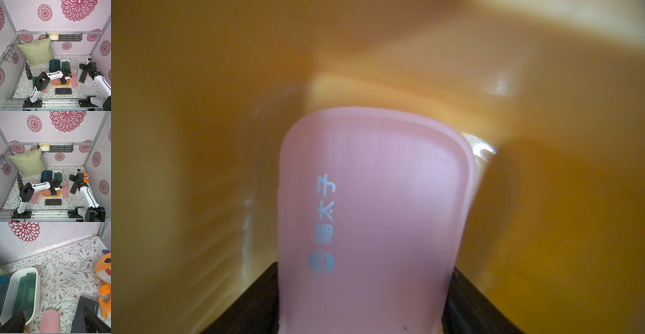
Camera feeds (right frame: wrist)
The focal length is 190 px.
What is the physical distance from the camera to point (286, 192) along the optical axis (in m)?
0.075

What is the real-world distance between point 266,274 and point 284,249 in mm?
18

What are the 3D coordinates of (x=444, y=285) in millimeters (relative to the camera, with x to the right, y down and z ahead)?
(33, 46, 76)

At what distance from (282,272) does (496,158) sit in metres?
0.103

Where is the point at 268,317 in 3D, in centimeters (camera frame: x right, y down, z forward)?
(-3.8, 5.7, 7.5)

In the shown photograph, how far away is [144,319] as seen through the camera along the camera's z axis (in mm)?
71

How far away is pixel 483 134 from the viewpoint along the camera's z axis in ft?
0.263

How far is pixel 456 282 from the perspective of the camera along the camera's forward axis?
0.245 ft

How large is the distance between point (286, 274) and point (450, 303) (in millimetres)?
66

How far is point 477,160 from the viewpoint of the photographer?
0.277 feet

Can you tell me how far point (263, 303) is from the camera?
73mm

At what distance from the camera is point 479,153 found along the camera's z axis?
8.4 cm

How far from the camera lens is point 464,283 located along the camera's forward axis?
0.073 metres

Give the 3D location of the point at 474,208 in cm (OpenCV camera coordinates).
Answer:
(5.4, 2.0, 9.2)

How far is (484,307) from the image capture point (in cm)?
6.3
